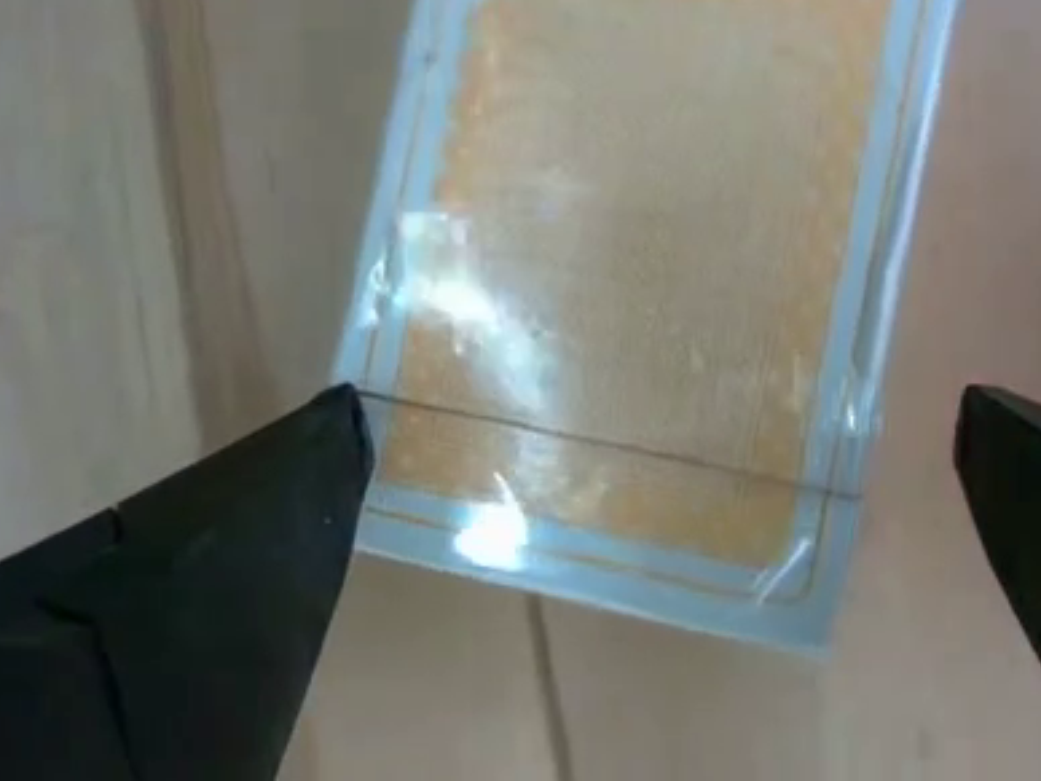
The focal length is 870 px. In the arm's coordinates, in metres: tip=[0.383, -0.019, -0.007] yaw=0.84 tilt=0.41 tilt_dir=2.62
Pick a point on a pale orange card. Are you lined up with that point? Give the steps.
Pale orange card: at (642, 232)
Where the gripper would land: (680, 437)
Gap right in the image ~ -0.004 m
Gap up in the image ~ 0.026 m
Image right, in the arm's axes = (cos(yaw), sin(yaw)) = (cos(0.84), sin(0.84)) = (0.667, 0.745)
Image up, in the arm's axes = (-sin(yaw), cos(yaw)) = (-0.745, 0.667)
Move = gap right * image right + gap up * image up = -0.004 * (0.667, 0.745) + 0.026 * (-0.745, 0.667) = (-0.022, 0.014) m
Target = tip + move = (0.383, -0.019) + (-0.022, 0.014) = (0.361, -0.005) m
Distance to move = sqrt((-0.022)**2 + 0.014**2) = 0.026 m
Lined up (within 0.02 m)? 0.026 >= 0.02, so no
